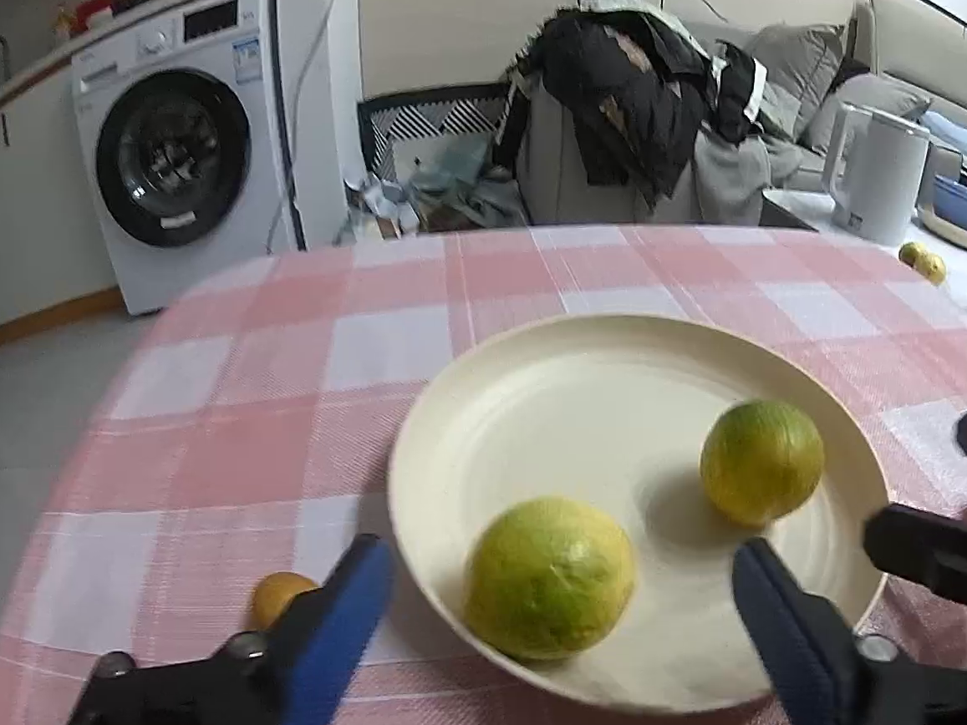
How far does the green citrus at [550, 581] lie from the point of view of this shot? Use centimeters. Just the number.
12.3
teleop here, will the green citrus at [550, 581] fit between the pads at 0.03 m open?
No.
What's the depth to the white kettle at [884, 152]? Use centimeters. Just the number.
63.3
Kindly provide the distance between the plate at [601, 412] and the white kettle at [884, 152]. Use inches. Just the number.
29.9
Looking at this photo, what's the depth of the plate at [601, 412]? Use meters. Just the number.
0.232
